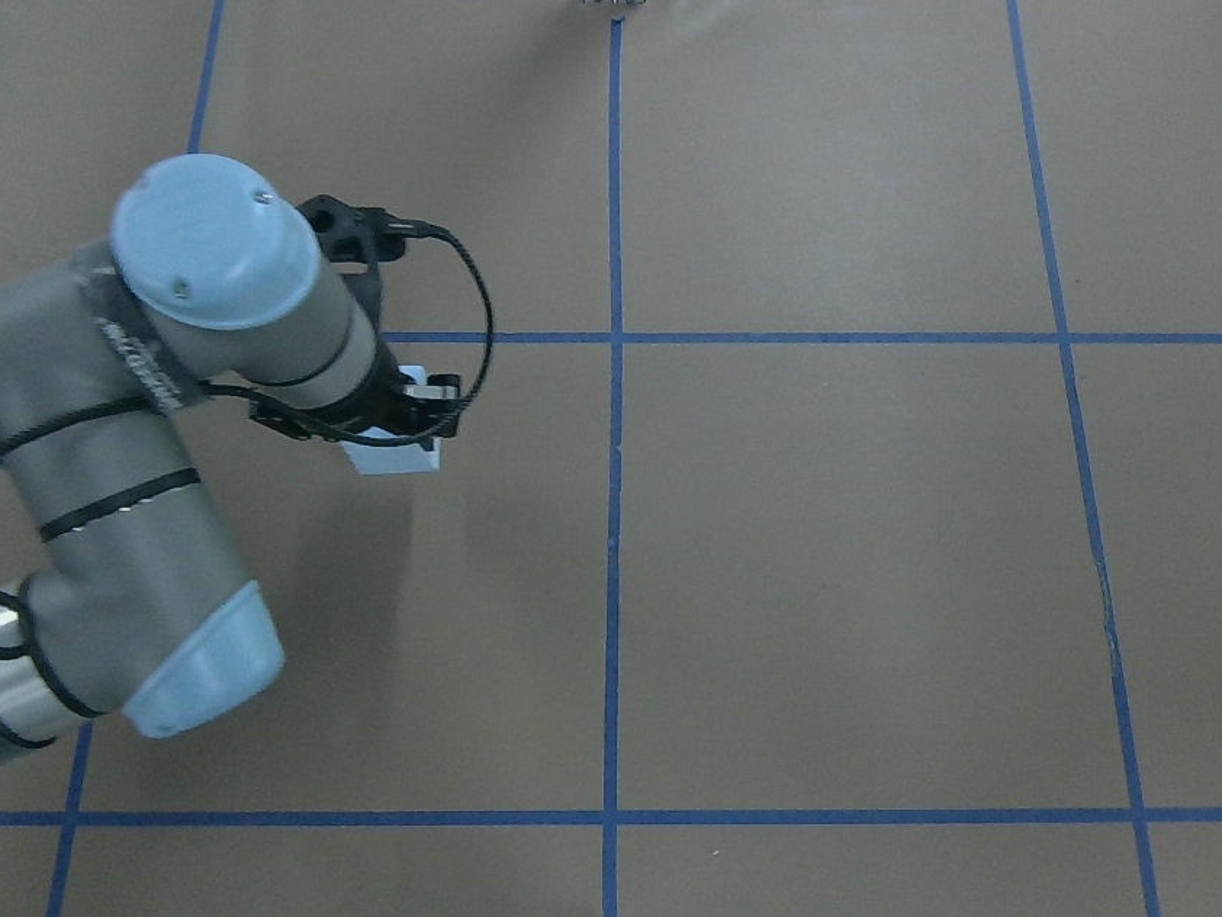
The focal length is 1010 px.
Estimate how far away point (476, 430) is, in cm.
86.7
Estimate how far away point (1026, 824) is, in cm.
76.0
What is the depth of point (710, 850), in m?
0.751
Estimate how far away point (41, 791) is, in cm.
75.8
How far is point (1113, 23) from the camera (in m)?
1.029
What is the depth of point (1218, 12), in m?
1.033
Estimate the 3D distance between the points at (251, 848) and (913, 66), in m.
0.919
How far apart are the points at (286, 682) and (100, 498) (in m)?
0.367
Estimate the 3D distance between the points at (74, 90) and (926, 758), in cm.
98.9
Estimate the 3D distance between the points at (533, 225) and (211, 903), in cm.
61.2
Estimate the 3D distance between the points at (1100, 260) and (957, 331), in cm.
16.0
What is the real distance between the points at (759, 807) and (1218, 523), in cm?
45.3
